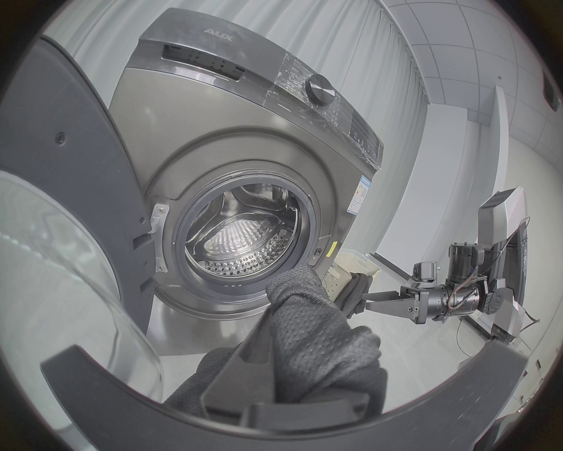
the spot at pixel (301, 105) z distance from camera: 8.6 in
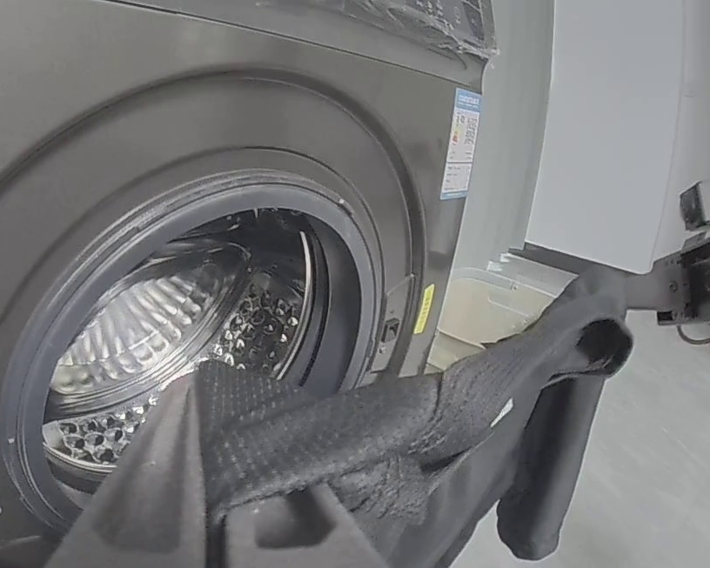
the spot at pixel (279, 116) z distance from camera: 11.1 in
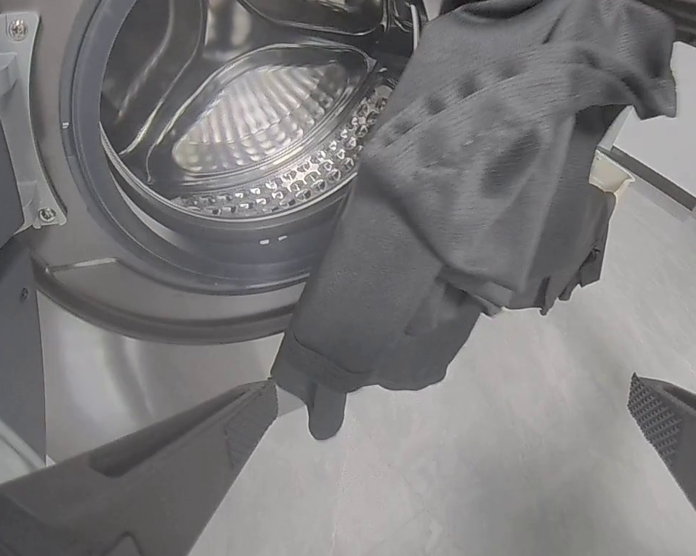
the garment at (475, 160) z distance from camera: 4.3 in
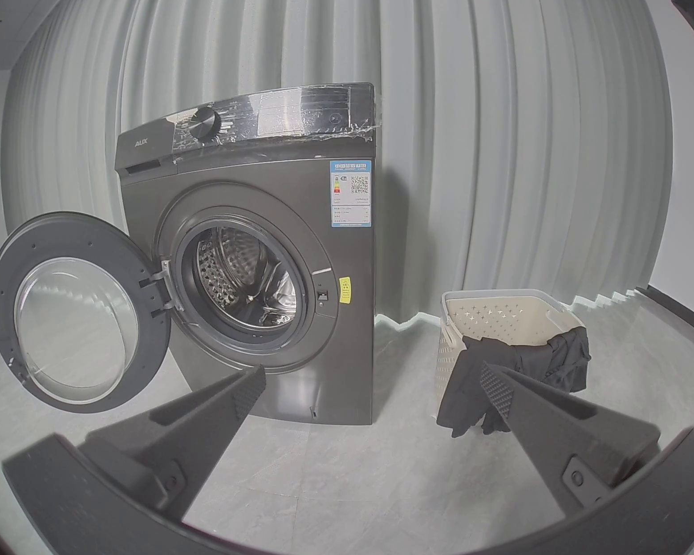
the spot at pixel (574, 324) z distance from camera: 18.5 in
